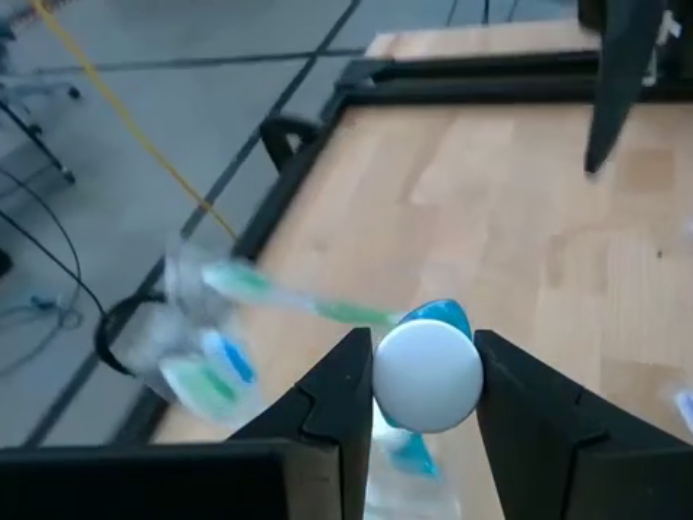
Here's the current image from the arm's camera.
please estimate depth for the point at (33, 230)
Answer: About 86.1 in.
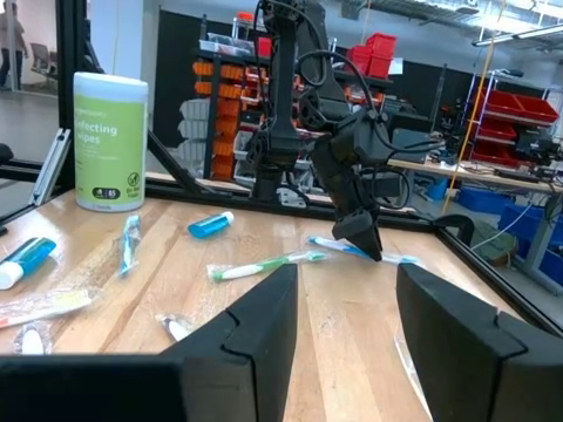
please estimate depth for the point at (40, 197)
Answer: About 25.4 in.
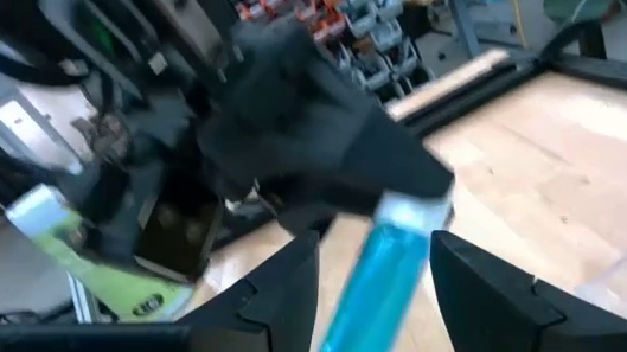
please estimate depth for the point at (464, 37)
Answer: About 90.9 in.
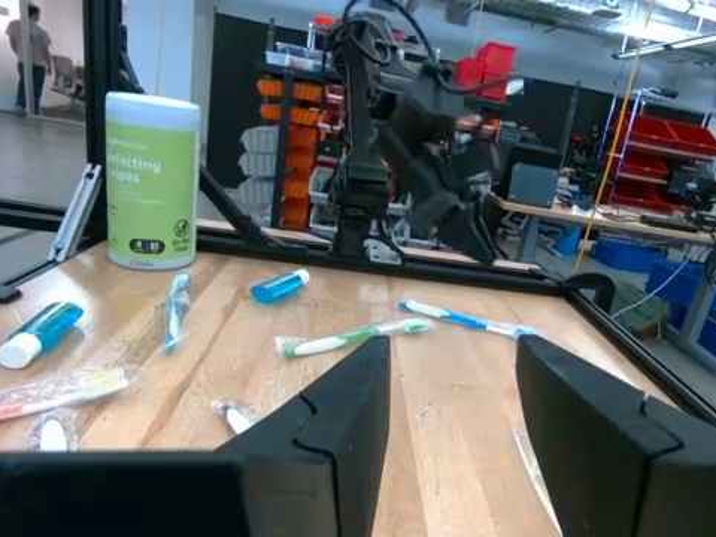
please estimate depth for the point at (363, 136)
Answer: About 28.3 in.
